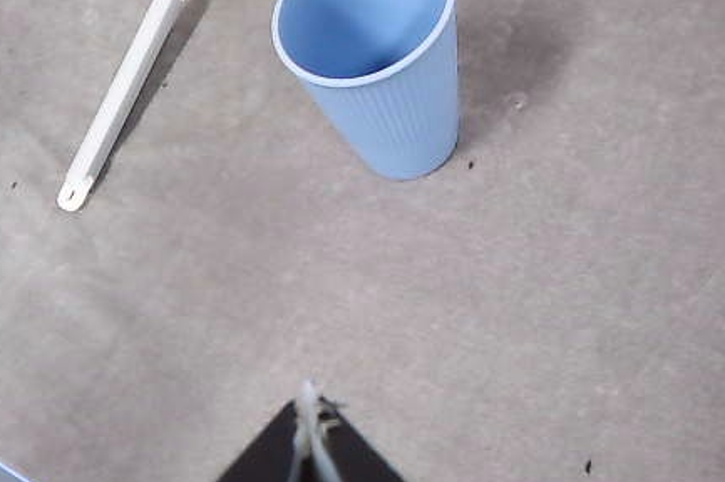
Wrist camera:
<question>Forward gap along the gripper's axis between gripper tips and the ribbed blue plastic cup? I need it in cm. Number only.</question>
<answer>28.8</answer>
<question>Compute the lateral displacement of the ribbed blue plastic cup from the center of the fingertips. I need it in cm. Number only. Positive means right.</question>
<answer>2.9</answer>
